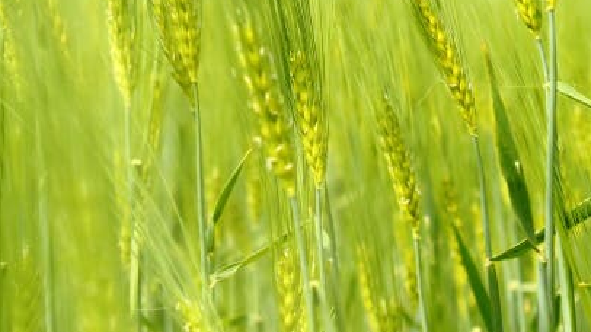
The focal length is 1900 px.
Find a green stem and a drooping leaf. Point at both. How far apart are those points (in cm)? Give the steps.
Green stem: at (0, 185), depth ≈ 67.0 cm
Drooping leaf: at (510, 157), depth ≈ 73.8 cm
Offset in the image plane ≈ 19.2 cm
Depth offset = 73.8 − 67.0 = 6.8 cm
Straight-line distance = √(offset in the image plane² + depth offset²) = √(19.2² + 6.8²) = 20.4 cm
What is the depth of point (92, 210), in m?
0.67
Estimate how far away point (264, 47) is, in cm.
70.0
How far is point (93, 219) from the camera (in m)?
0.67
